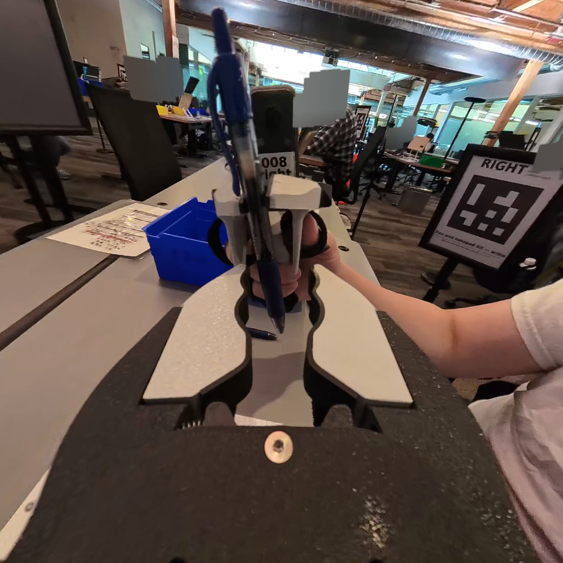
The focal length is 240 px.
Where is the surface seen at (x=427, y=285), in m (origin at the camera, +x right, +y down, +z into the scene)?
(1.309, 0.038, 2.115)

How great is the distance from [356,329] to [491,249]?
0.838m

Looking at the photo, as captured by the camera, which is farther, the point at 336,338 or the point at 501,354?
the point at 501,354

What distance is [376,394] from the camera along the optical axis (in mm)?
64

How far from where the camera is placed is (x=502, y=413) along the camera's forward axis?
322mm

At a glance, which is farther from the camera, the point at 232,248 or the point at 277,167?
the point at 277,167

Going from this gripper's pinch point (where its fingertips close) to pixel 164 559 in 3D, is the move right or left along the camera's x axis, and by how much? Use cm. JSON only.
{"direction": "left", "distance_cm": 1.7}

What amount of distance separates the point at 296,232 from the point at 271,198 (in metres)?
0.040

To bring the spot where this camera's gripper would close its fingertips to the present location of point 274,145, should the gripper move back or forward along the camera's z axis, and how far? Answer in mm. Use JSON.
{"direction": "forward", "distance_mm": 73}

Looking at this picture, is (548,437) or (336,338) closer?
(336,338)

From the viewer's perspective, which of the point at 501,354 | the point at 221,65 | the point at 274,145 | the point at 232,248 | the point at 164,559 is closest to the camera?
the point at 164,559

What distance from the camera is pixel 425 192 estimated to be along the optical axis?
388.4cm

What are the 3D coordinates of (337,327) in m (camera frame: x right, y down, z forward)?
(0.020, 0.017, 0.086)

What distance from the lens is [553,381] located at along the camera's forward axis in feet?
0.891

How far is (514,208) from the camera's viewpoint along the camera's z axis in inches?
24.52

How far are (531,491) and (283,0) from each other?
6.611m

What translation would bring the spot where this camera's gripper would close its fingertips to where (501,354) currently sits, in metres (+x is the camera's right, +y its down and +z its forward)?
(0.282, 0.102, 0.158)

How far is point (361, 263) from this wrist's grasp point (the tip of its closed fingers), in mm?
561

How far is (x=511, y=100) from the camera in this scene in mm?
4630

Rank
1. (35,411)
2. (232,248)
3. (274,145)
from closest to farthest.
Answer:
(232,248) < (274,145) < (35,411)

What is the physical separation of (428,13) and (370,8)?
1.008m

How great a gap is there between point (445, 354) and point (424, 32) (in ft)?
21.267

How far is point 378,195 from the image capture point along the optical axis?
4713mm

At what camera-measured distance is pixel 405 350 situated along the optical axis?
0.077 meters

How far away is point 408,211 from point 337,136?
2820 mm

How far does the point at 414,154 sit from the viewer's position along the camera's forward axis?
4719mm

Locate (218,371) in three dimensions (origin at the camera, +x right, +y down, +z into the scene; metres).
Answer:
(-0.018, 0.026, 0.069)
